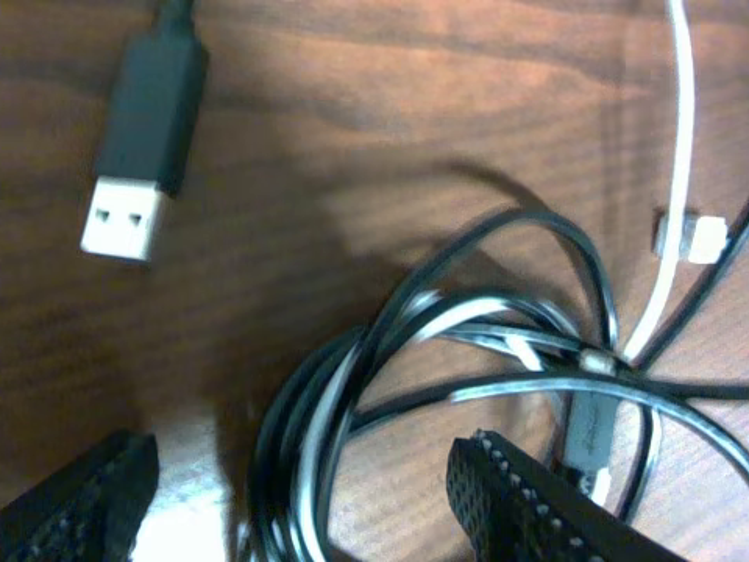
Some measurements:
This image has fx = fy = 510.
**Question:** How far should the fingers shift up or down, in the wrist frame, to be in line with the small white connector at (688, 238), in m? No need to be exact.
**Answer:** Up: 0.01m

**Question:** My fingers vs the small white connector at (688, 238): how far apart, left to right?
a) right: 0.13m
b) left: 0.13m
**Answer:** a

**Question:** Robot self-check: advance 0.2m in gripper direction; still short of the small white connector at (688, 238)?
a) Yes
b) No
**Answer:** b

